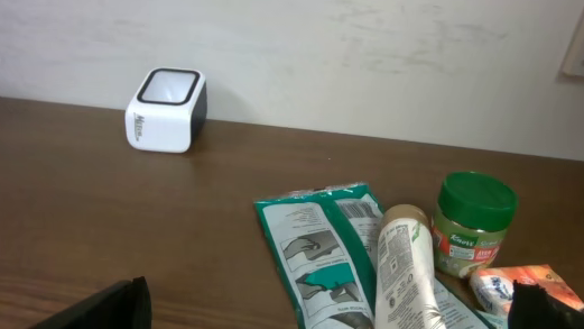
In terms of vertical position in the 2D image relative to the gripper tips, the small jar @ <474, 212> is further up.
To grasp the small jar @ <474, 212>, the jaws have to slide right.
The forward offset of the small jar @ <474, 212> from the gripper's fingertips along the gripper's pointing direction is 19.4 centimeters.
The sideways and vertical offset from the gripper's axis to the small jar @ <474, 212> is 12.9 centimeters right and 8.9 centimeters down.
